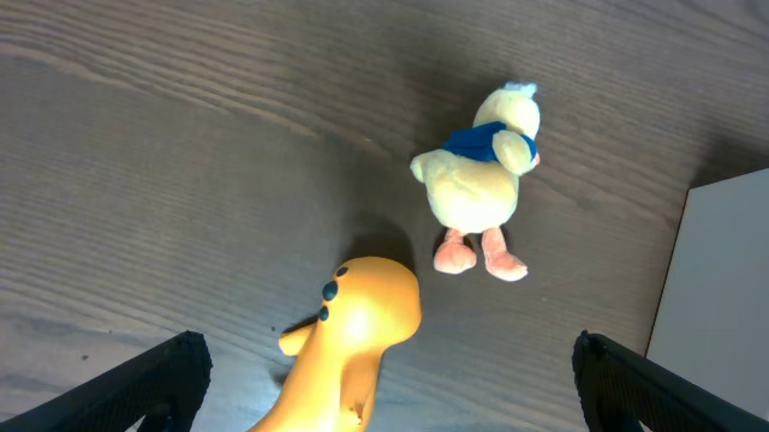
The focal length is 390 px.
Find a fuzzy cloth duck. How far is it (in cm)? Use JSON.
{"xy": [469, 172], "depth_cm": 26.0}
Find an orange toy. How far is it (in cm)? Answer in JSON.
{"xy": [369, 317], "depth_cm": 24.2}
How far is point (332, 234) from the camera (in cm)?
31.1
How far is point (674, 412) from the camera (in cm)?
6.4
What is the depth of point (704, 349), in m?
0.262
